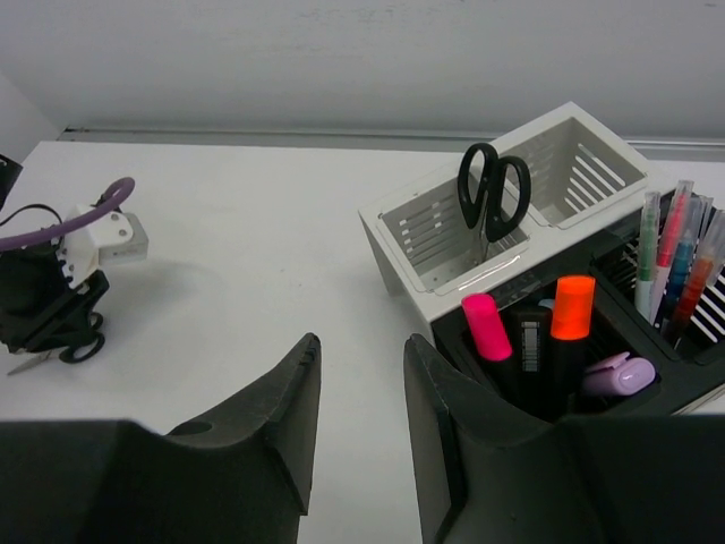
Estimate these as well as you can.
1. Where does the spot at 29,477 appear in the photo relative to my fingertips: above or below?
Below
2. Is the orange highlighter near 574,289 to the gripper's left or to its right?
Right
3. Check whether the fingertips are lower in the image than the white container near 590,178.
Yes
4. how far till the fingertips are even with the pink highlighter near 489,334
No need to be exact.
5 centimetres
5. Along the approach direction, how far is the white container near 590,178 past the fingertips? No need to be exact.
20 centimetres
